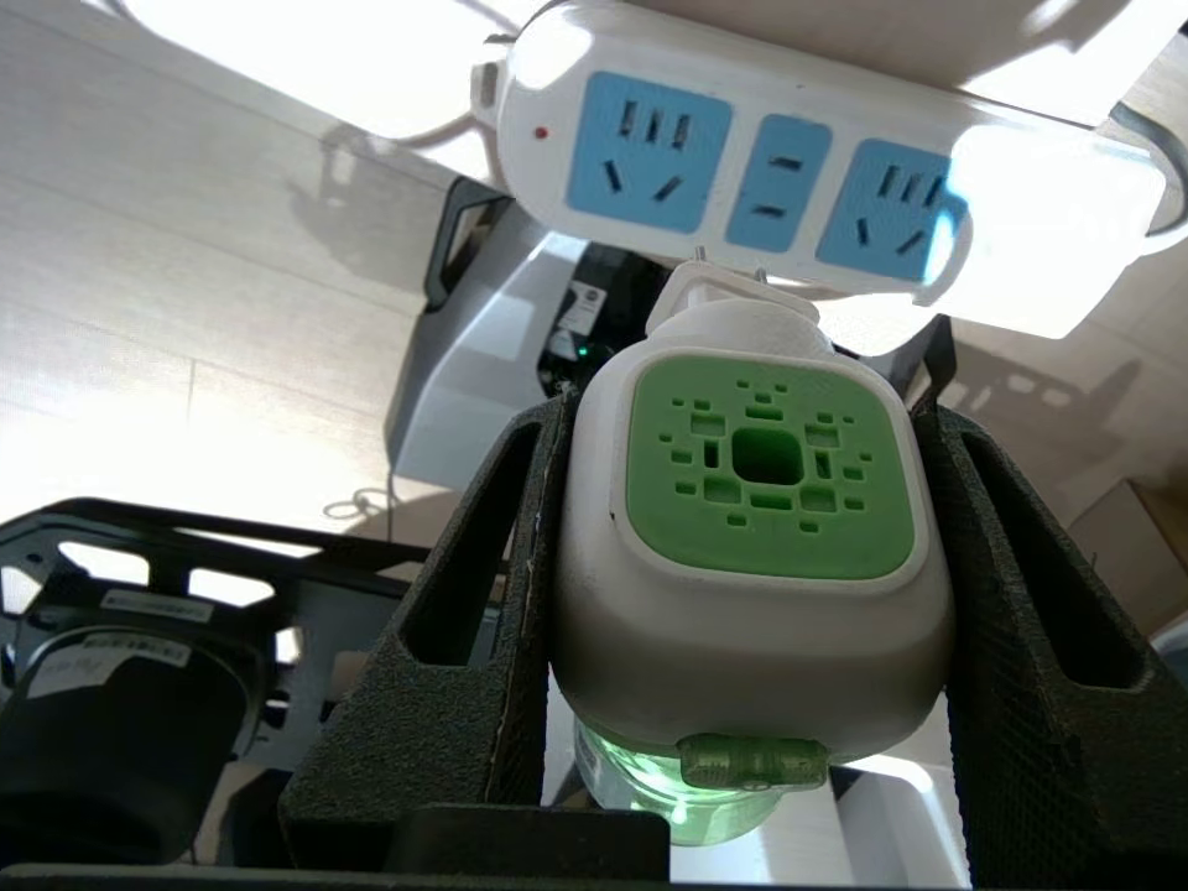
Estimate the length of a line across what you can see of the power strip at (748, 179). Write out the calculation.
True size ≈ 18.0 cm
Edge pixels: (498, 112), (1115, 279)
Size in the image = sqrt((1115 - 498)^2 + (279 - 112)^2) = 639 px
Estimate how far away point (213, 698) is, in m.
0.355
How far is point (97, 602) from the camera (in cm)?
35.2
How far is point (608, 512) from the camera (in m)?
0.102
